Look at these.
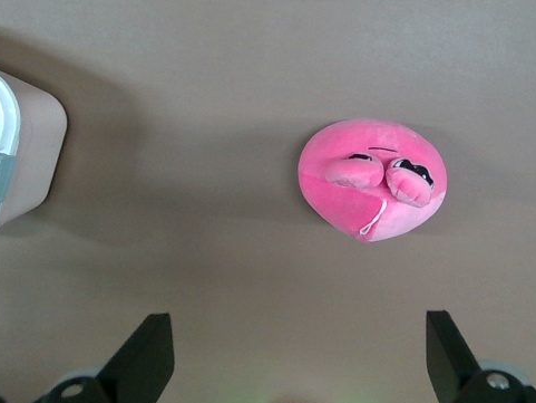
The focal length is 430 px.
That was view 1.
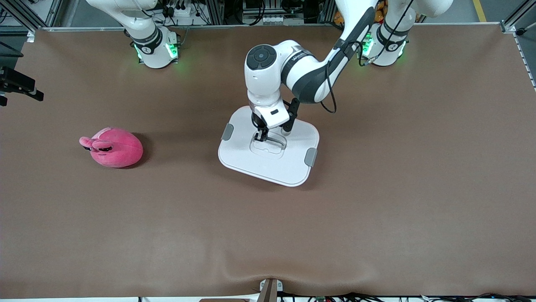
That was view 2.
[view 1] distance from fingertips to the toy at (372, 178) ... 28.4 cm
